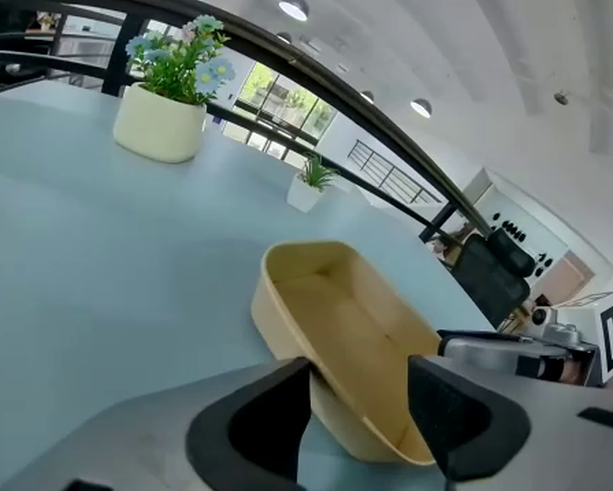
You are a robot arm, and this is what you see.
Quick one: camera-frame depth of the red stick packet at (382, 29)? I don't see the red stick packet anywhere in the frame.
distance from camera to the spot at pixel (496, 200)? 375.0cm.
